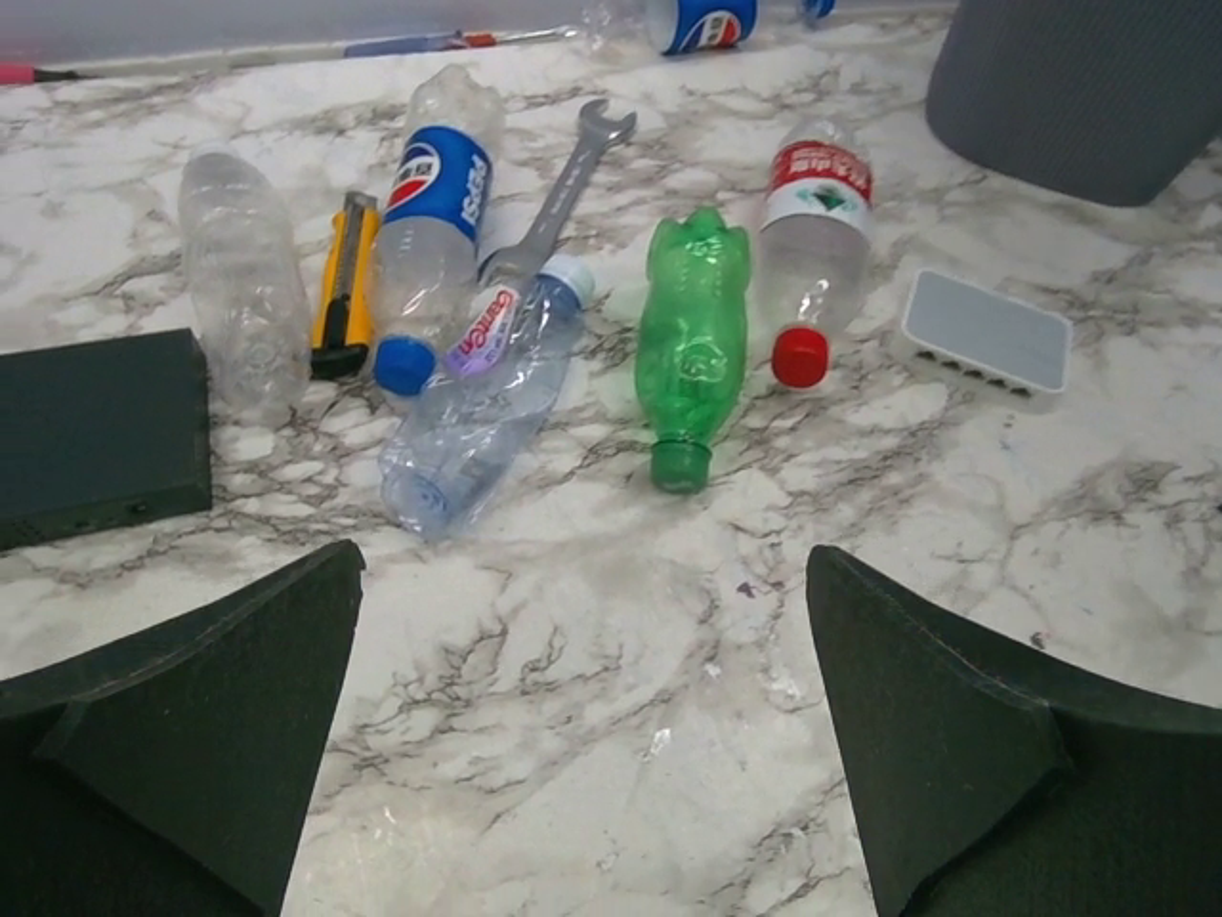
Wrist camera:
Q1. Figure out whether the yellow utility knife or the wrench is nearer the camera.
[A] the wrench
[B] the yellow utility knife
A1. B

Q2. For my lab report, what is the width of the green bottle?
[A] 57 mm
[B] 90 mm
[C] 36 mm
[D] 142 mm
A2. A

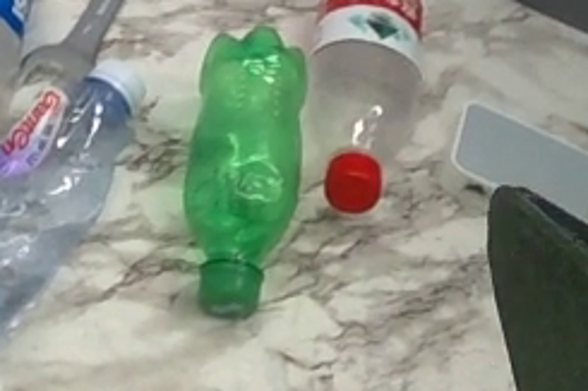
Q3. Figure out whether the wrench or the green bottle is nearer the camera.
[A] the wrench
[B] the green bottle
A3. B

